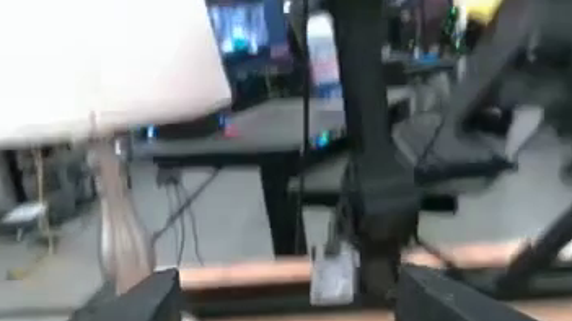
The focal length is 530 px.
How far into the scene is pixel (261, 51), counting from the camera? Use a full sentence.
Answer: The distance between the lens and pixel (261, 51) is 1474 mm.
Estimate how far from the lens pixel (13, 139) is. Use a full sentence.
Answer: Pixel (13, 139) is at a depth of 372 mm.
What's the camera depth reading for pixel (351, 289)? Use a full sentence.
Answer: Pixel (351, 289) appears at a camera distance of 629 mm.
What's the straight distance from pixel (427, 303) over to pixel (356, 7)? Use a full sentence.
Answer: In the real scene, pixel (427, 303) and pixel (356, 7) are separated by 500 mm, point to point.
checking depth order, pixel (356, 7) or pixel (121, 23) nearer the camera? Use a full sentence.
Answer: Of pixel (356, 7) and pixel (121, 23), the one in front from the camera's view is pixel (121, 23).
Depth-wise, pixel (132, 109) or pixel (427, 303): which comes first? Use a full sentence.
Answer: In this photo, of pixel (132, 109) and pixel (427, 303), the one closer to the camera is pixel (427, 303).
